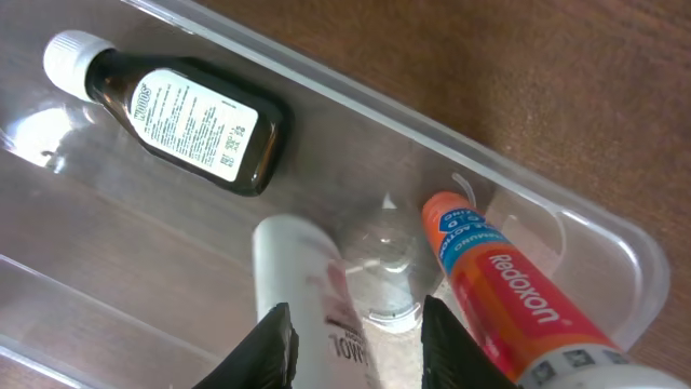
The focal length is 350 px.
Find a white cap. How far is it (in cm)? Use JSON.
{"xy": [72, 49], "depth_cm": 15.9}
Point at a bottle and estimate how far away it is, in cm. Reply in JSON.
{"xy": [205, 120], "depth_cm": 15.8}
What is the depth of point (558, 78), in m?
0.171
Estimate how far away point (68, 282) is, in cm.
23.2
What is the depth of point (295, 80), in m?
0.184
